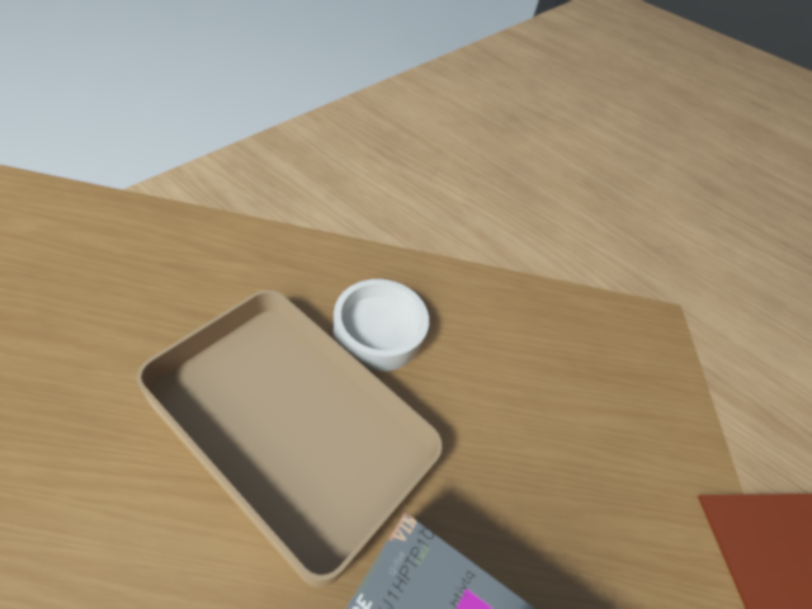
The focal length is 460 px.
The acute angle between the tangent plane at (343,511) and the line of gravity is 90°.
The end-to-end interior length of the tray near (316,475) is 5 in.
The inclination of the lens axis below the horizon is 51°.
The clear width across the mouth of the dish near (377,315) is 2 in.
